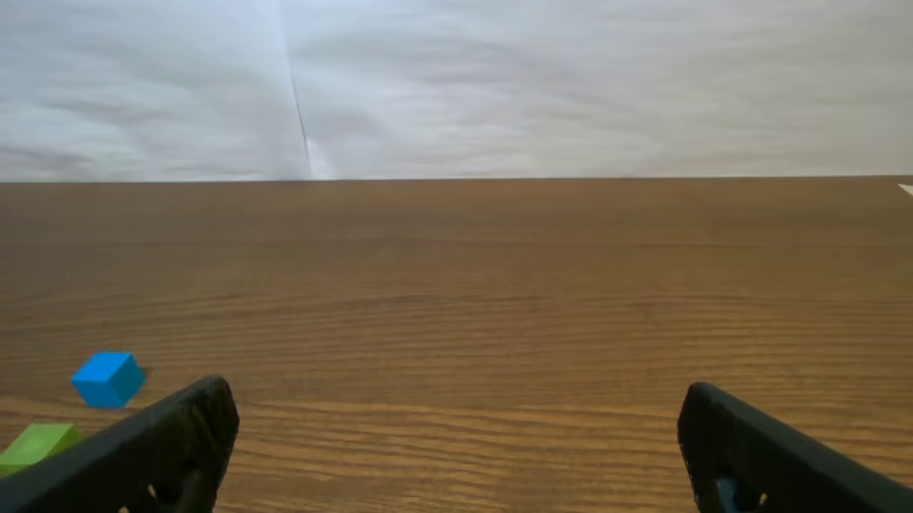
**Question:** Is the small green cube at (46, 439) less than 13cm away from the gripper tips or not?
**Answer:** Nope.

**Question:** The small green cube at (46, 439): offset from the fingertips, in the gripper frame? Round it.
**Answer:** 0.23m to the left, 0.14m down, 0.11m forward.

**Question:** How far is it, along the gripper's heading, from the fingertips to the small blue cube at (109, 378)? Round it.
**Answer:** 0.16m.

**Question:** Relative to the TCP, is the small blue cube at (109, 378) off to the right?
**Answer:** Nope.

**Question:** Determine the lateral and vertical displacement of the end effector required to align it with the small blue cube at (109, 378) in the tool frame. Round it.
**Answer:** 0.23m to the left, 0.14m down.

